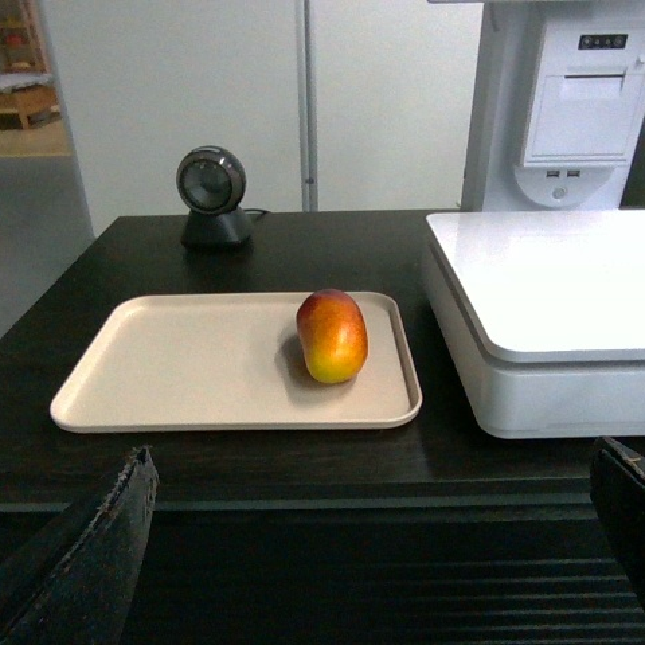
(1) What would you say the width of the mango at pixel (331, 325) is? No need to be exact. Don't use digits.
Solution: Six centimetres.
